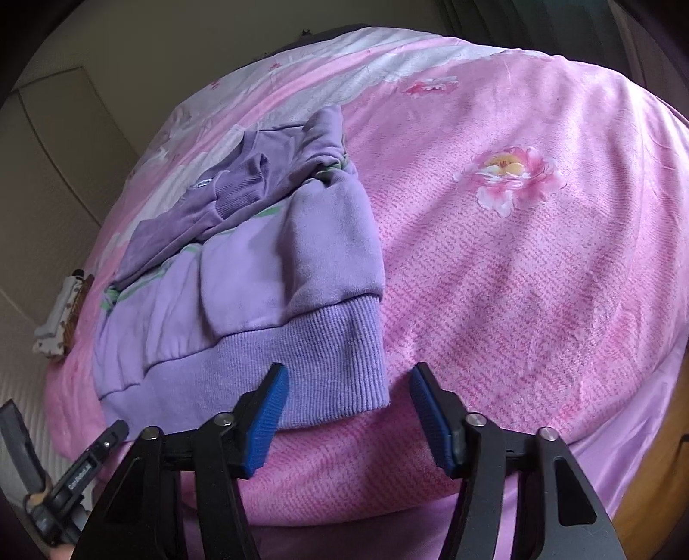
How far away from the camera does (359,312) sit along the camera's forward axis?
0.380 ft

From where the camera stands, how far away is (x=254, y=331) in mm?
135

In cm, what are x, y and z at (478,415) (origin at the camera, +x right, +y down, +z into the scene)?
(4.2, 3.8, 7.2)

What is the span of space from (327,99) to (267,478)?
440 millimetres

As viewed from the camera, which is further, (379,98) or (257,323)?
(379,98)

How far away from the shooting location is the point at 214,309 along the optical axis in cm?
14.6

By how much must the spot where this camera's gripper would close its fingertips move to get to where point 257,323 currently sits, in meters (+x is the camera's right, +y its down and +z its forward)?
(-0.049, -0.023, 0.007)

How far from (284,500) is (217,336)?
0.10 meters

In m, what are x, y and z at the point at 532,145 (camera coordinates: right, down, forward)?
(0.141, -0.116, 0.143)

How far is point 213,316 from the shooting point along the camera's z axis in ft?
0.47

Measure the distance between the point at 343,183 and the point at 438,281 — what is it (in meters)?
0.09

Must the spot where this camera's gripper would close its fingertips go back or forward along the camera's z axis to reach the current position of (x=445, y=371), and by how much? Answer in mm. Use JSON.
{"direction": "back", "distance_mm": 26}

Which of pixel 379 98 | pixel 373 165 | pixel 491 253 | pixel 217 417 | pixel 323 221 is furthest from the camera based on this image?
pixel 379 98

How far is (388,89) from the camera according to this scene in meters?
0.28

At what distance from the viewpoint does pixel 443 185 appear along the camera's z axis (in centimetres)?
15.9

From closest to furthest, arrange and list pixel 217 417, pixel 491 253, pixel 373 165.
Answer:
pixel 217 417 < pixel 491 253 < pixel 373 165

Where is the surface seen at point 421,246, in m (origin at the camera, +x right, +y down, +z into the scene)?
(0.039, -0.027, 0.137)

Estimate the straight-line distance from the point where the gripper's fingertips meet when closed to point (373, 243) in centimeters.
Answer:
6.5

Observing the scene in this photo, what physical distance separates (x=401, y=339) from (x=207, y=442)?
88 millimetres

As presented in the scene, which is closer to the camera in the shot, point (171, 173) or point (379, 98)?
point (379, 98)

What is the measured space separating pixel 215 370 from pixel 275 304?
0.05m

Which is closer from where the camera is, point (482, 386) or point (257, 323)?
point (482, 386)

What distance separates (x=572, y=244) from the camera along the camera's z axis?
100 millimetres

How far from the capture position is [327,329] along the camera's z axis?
0.389ft

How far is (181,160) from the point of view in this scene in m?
0.47

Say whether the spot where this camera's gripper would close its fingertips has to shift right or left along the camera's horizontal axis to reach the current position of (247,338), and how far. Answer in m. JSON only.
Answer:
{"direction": "left", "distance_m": 0.055}

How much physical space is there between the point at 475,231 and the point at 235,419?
0.14 meters
